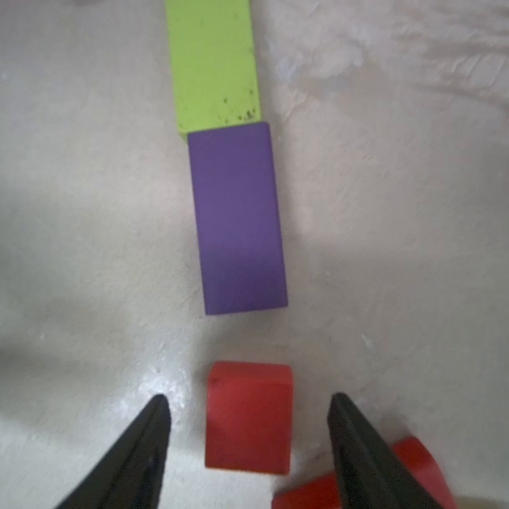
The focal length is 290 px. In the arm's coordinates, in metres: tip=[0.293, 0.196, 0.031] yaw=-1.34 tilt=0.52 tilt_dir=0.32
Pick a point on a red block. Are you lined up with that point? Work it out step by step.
Red block: pixel (248, 418)
Going straight down, the gripper lands at: (251, 410)
Error right in the picture ≈ -0.002 m
Error up in the picture ≈ -0.003 m
Picture right, in the arm's axes = (cos(yaw), sin(yaw)) = (cos(-1.34), sin(-1.34)) = (0.229, -0.973)
Picture up, in the arm's axes = (-sin(yaw), cos(yaw)) = (0.973, 0.229)
Move = error right × picture right + error up × picture up = -0.002 × (0.229, -0.973) + (-0.003) × (0.973, 0.229) = (-0.003, 0.001) m
New position = tip + move = (0.293, 0.196) + (-0.003, 0.001) = (0.290, 0.197) m
Length of the move = √((-0.003)² + 0.001²) = 0.003 m
Lined up (within 0.02 m)? 0.003 < 0.02, so yes
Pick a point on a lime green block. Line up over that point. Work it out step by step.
Lime green block: pixel (212, 65)
Going straight down, the gripper lands at: (251, 410)
Error right in the picture ≈ -0.014 m
Error up in the picture ≈ 0.111 m
Picture right, in the arm's axes = (cos(yaw), sin(yaw)) = (cos(-1.34), sin(-1.34)) = (0.229, -0.973)
Picture up, in the arm's axes = (-sin(yaw), cos(yaw)) = (0.973, 0.229)
Move = error right × picture right + error up × picture up = -0.014 × (0.229, -0.973) + 0.111 × (0.973, 0.229) = (0.105, 0.039) m
New position = tip + move = (0.293, 0.196) + (0.105, 0.039) = (0.398, 0.235) m
Length of the move = √(0.105² + 0.039²) = 0.112 m
Lined up to begin with (within 0.02 m)? 0.112 ≥ 0.02, so no
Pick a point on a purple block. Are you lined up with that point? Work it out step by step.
Purple block: pixel (236, 216)
Going straight down, the gripper lands at: (251, 410)
Error right in the picture ≈ -0.006 m
Error up in the picture ≈ 0.062 m
Picture right, in the arm's axes = (cos(yaw), sin(yaw)) = (cos(-1.34), sin(-1.34)) = (0.229, -0.973)
Picture up, in the arm's axes = (-sin(yaw), cos(yaw)) = (0.973, 0.229)
Move = error right × picture right + error up × picture up = -0.006 × (0.229, -0.973) + 0.062 × (0.973, 0.229) = (0.059, 0.020) m
New position = tip + move = (0.293, 0.196) + (0.059, 0.020) = (0.352, 0.216) m
Length of the move = √(0.059² + 0.020²) = 0.062 m
Lined up (within 0.02 m)? 0.062 ≥ 0.02, so no
